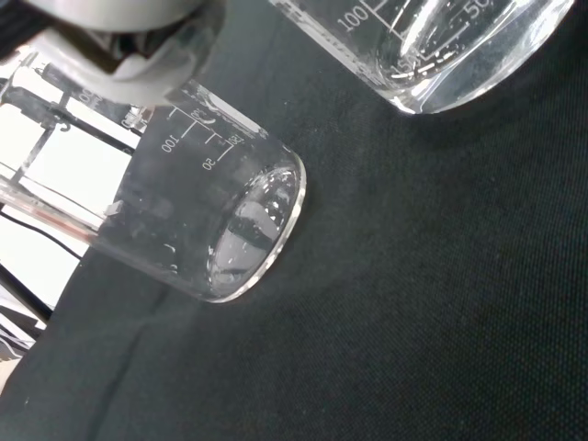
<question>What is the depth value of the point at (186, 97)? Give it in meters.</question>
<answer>0.172 meters</answer>
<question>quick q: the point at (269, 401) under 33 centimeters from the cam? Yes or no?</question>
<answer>yes</answer>
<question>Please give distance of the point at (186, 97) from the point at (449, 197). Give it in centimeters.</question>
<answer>8.8 centimeters</answer>
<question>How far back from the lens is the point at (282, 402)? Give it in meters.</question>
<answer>0.138 meters</answer>
